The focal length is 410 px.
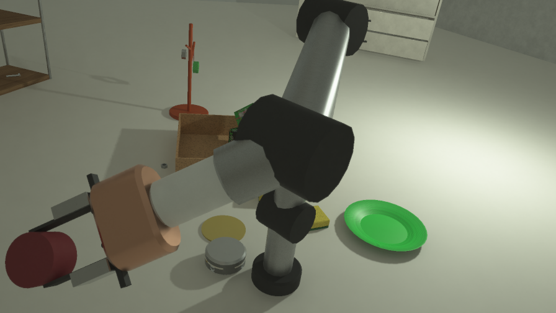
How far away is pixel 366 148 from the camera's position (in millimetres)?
1450

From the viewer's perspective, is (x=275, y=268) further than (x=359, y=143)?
No

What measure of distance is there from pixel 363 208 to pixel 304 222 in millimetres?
384

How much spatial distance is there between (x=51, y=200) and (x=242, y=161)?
80.5 cm

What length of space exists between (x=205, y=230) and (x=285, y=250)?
0.249 m

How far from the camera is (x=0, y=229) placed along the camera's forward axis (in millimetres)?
877

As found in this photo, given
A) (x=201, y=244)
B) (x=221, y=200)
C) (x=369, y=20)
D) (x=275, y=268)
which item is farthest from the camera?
(x=369, y=20)

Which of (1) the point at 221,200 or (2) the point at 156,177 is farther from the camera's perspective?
(2) the point at 156,177

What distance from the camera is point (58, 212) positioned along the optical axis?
40.7 cm

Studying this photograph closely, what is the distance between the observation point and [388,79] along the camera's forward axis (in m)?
2.268

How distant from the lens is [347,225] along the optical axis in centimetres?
100.7

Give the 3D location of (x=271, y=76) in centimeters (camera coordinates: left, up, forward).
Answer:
(3.2, 39.9, 205.9)

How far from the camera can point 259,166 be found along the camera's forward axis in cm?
36.4

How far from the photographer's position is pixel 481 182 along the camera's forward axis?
1329 mm

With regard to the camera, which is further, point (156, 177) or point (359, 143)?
point (359, 143)

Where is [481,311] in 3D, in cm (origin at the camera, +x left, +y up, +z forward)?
(-41.2, -31.3, 83.8)

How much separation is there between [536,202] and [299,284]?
2.827ft

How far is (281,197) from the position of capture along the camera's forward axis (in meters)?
0.733

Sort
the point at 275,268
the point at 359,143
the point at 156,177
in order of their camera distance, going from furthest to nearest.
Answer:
the point at 359,143
the point at 275,268
the point at 156,177

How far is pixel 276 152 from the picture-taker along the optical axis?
0.356 meters

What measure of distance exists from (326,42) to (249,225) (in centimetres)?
58.1

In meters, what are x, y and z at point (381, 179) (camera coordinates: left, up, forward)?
(-0.318, -0.069, 1.271)

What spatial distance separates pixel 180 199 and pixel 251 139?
8.5cm
